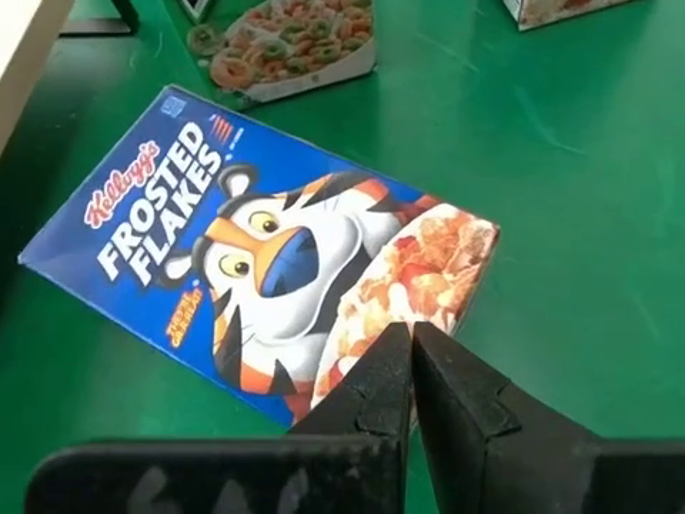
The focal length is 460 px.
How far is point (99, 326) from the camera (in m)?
0.164
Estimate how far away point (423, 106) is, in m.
0.194
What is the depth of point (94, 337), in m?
0.163
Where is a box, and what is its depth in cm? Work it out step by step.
Pixel: (246, 247)
Edges: (192, 368), (321, 150)
Span in pixels = √((321 - 192)² + (368 - 150)²) = 253 px
Actual span ≈ 6.8 cm
Distance = focal length × actual span / span in pixels = 460 × 6.8 / 253 = 12.4 cm
